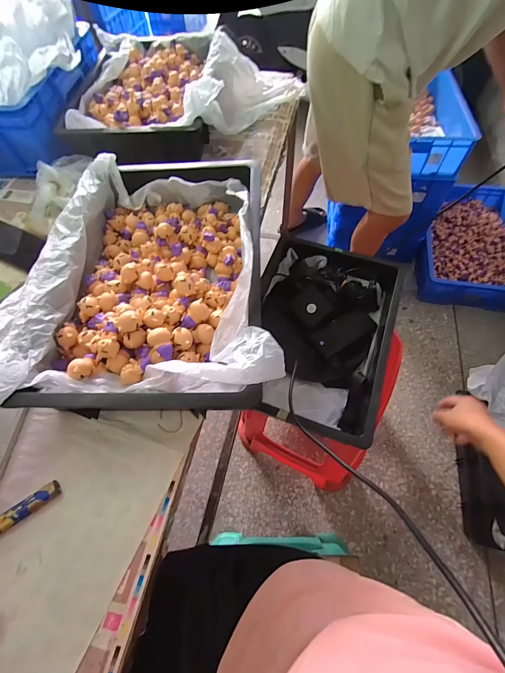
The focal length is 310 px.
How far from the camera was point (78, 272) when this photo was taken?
0.47 m

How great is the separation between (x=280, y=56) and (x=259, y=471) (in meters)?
2.28

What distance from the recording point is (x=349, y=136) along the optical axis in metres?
0.77

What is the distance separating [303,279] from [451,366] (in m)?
0.81

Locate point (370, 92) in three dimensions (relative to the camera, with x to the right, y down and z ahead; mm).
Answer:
(254, -524, 674)

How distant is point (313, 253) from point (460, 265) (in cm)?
85.2

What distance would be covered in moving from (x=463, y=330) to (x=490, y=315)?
14.9 centimetres

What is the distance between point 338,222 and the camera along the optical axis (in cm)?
132.3

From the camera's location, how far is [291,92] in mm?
813

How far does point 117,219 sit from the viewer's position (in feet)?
1.87

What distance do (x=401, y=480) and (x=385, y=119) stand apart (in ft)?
3.26

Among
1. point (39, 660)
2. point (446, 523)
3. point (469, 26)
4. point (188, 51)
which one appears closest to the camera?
point (39, 660)

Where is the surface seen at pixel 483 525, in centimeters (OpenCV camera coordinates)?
(61.0, 49.9, 82.9)

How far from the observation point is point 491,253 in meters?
1.27

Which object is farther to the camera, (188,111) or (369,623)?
(188,111)

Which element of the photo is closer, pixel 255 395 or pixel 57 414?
pixel 255 395

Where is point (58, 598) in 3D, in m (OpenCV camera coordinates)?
(-0.213, 0.288, 0.345)

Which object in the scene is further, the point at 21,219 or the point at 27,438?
the point at 21,219

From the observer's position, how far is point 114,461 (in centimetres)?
41.3

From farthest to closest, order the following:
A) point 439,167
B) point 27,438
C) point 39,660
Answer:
point 439,167
point 27,438
point 39,660

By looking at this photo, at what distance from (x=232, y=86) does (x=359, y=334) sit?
68.0 cm

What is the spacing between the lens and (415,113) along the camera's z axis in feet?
4.13

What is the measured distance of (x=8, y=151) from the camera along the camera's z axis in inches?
25.88
